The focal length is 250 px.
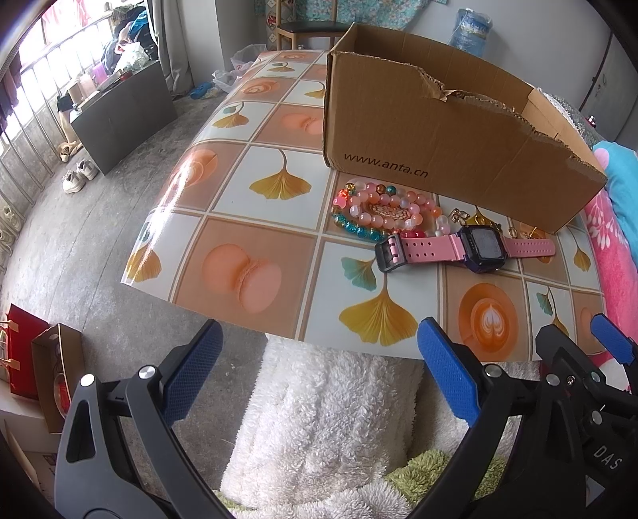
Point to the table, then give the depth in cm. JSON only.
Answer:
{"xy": [247, 224], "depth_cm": 18.7}

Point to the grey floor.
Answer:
[80, 240]

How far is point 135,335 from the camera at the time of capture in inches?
22.19

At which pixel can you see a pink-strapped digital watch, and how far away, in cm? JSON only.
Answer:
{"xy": [467, 248], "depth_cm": 17.0}

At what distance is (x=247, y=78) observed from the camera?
348 mm

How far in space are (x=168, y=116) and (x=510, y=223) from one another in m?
1.518

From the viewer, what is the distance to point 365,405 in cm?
15.2

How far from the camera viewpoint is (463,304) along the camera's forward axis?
0.530ft

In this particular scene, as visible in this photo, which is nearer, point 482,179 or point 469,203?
point 482,179

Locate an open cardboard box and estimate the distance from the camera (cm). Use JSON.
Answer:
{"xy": [439, 148], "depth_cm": 16.7}

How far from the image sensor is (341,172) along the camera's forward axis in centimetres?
21.9

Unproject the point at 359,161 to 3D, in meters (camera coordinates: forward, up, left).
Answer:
(0.202, 0.081, -0.034)

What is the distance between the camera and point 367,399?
0.154 meters

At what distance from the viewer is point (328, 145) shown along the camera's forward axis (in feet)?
0.638

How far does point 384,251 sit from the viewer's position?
6.88 inches

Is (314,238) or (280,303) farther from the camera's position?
(314,238)

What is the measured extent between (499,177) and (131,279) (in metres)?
0.328

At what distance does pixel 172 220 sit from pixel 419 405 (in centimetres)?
28.6

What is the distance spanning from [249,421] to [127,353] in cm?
66.8

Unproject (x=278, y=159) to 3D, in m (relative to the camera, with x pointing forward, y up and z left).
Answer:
(0.224, 0.093, 0.041)

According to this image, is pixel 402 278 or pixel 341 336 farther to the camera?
pixel 402 278
